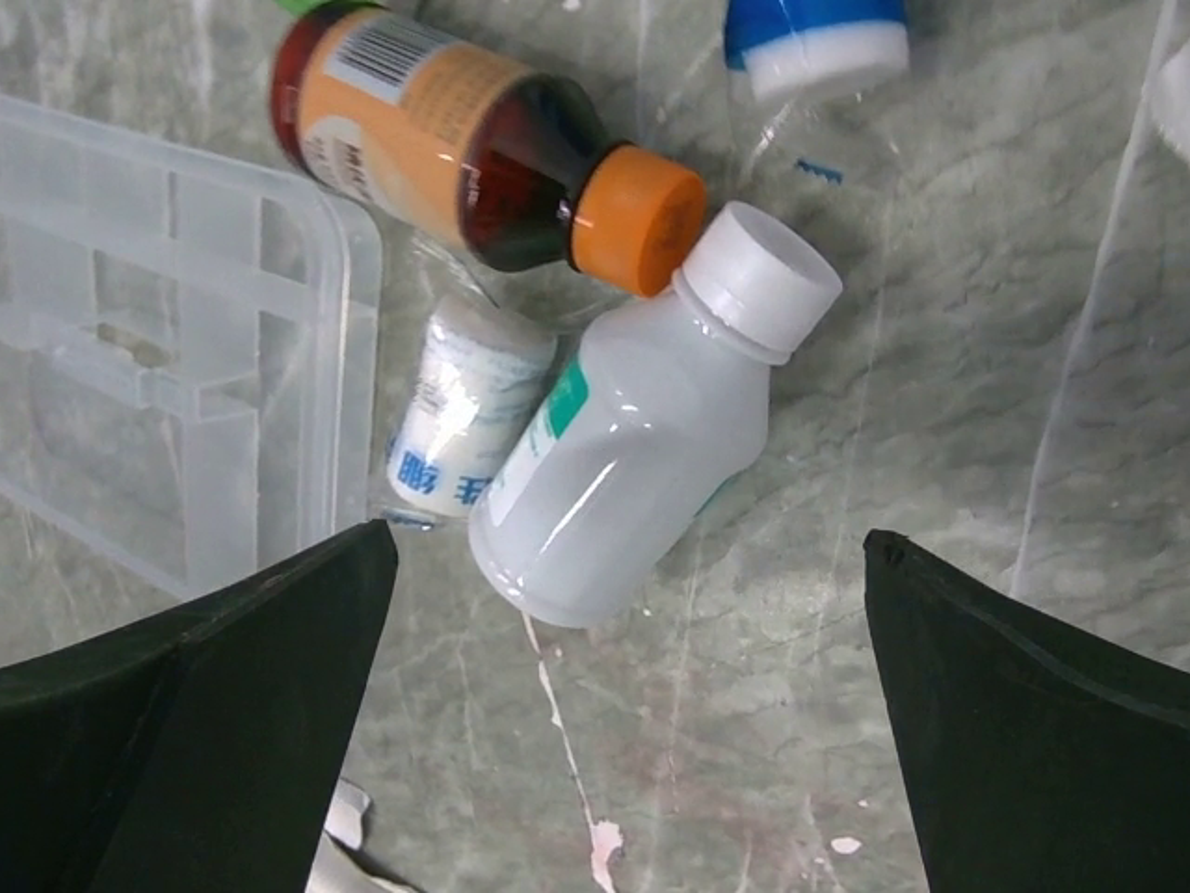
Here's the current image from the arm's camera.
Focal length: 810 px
<question>Discarding the one that sits lower in the picture, which of the blue-capped bottle near x=817, y=47 or the white bottle near x=647, y=426 is kept?
Options: the blue-capped bottle | the white bottle</question>
<answer>the blue-capped bottle</answer>
<question>Which side of the white bottle near x=647, y=426, right or left from the camera's view, is farther from the brown bottle near x=456, y=138 for a hand to reach in?
Options: left | right</question>
<answer>right</answer>
<question>If a person described the brown bottle near x=456, y=138 as being to the left of the white bottle near x=647, y=426 here, did they get it right?
Options: no | yes</question>
<answer>yes</answer>
